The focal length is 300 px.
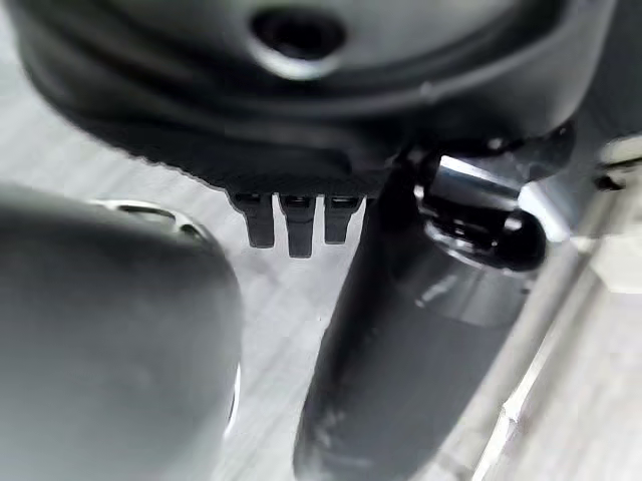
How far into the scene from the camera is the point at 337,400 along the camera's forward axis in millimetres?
70

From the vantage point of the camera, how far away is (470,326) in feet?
0.165

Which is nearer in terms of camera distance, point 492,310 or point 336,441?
point 492,310

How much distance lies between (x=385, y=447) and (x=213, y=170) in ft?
0.238

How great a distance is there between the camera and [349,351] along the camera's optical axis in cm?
6.3

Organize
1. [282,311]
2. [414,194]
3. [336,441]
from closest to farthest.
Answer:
[414,194], [336,441], [282,311]

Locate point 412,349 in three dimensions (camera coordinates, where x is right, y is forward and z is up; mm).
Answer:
(14, 56, -18)

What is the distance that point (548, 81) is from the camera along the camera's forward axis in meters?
0.096

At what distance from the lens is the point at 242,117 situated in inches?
2.05

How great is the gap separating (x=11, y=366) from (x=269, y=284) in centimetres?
48.5

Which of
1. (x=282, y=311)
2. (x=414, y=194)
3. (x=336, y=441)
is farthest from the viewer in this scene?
(x=282, y=311)

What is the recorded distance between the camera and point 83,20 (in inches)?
1.87

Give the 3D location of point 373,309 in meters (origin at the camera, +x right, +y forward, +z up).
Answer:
(0.007, 0.057, -0.011)

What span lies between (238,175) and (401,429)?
0.209ft

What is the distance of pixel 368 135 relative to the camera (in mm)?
54

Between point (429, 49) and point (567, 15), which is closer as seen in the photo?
point (429, 49)

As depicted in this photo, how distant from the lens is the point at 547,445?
32.25 inches

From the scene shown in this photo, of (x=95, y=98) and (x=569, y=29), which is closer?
(x=95, y=98)

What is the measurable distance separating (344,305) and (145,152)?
0.176 ft

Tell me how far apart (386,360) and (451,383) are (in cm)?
1.2

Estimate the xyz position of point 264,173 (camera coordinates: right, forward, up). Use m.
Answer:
(-0.014, 0.061, 0.016)

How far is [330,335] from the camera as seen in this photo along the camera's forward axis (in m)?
0.071

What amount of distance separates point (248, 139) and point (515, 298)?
0.051m
